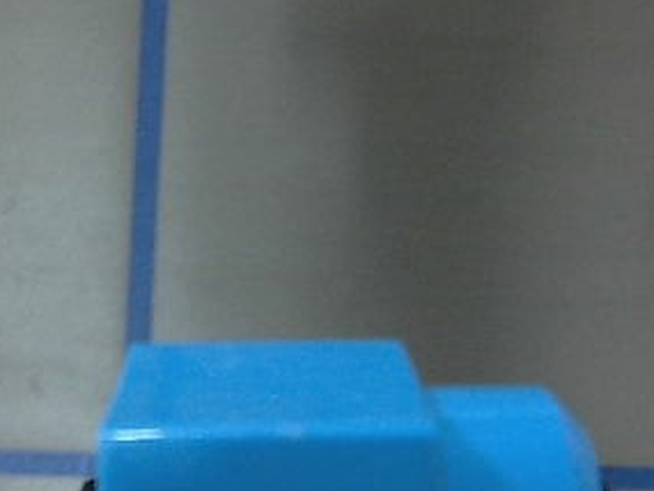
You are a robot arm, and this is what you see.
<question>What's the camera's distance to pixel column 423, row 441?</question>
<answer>0.117 m</answer>
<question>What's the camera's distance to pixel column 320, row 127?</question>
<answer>0.413 m</answer>
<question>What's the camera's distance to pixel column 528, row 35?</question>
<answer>0.412 m</answer>
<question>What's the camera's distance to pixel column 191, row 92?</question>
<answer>0.407 m</answer>
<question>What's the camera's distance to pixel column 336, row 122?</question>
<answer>0.413 m</answer>
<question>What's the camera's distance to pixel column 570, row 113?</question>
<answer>0.418 m</answer>
